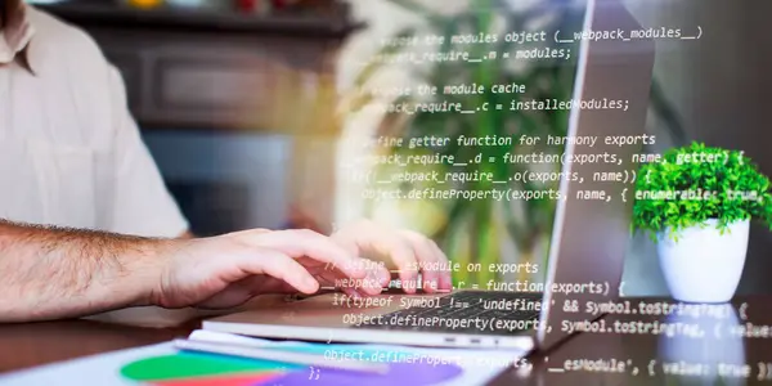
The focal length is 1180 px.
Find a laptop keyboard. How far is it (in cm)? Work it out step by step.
Position in the image: (466, 314)
Edge pixels: (353, 326), (537, 308)
Span in pixels = √((537 − 353)² + (326 − 308)²) = 185 px
Actual span ≈ 14.8 cm
Distance from the camera = focal length × actual span ÷ span in pixels = 1180 × 14.8 ÷ 185 = 94.4 cm
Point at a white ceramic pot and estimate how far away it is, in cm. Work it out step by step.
Position in the image: (704, 261)
Edge pixels: (665, 281), (746, 239)
Span in pixels = √((746 − 665)² + (281 − 239)²) = 91 px
Actual span ≈ 7.6 cm
Distance from the camera = focal length × actual span ÷ span in pixels = 1180 × 7.6 ÷ 91 = 98.5 cm
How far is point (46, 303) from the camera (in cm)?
107.5
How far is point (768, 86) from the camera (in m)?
0.999
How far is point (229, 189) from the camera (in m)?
1.161
